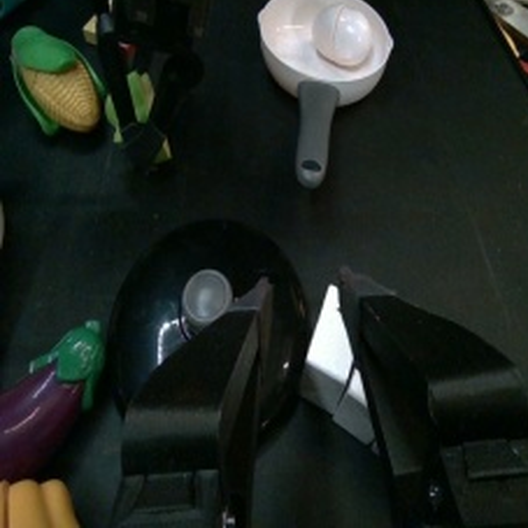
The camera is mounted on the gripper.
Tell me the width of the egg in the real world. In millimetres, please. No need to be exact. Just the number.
50

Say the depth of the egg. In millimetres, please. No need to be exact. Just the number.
323

